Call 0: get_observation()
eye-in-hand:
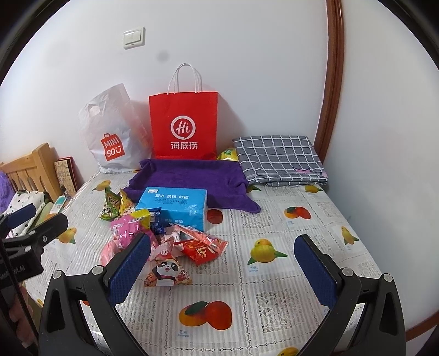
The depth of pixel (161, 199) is 35.8 centimetres.
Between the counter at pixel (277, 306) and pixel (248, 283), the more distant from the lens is pixel (248, 283).
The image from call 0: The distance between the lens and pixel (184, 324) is 19.1 centimetres.
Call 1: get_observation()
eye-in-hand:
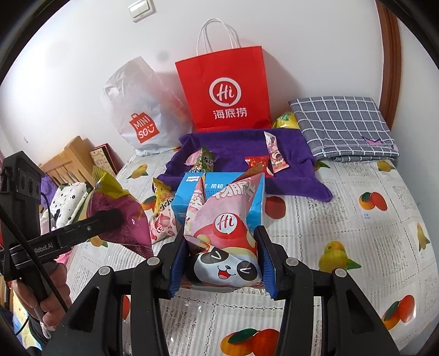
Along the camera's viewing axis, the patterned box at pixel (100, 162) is 75.7 centimetres out.
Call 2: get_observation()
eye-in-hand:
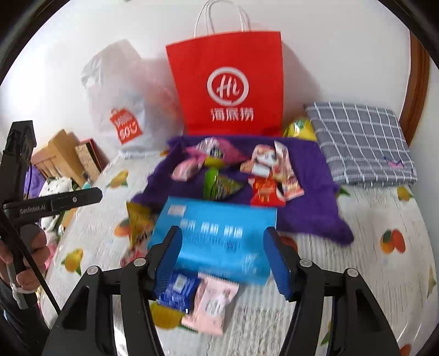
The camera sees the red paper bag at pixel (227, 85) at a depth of 29.3 centimetres.
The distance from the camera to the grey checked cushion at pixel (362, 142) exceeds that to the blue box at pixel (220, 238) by 11.3 centimetres.
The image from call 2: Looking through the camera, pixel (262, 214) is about 20.2 centimetres away.
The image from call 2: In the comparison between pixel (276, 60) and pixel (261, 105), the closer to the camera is pixel (276, 60).
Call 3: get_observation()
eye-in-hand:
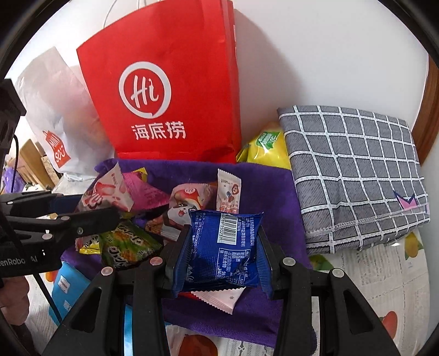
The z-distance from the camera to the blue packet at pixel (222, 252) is 9.7 centimetres.
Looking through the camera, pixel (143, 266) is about 7.0 centimetres away.
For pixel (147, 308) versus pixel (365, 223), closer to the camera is pixel (147, 308).
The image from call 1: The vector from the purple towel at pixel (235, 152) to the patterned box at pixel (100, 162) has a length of 78.6 centimetres.
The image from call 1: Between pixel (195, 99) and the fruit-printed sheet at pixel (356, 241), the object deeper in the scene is pixel (195, 99).
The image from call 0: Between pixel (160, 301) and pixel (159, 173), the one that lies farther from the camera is pixel (159, 173).
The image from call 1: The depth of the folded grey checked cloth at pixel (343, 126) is 38.0 centimetres.
